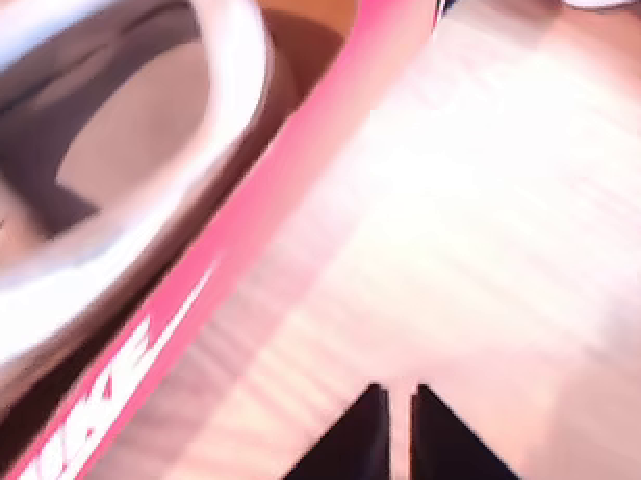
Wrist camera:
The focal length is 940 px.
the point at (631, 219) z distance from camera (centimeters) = 32.9
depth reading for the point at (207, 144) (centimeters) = 24.2
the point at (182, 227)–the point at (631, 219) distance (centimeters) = 16.7
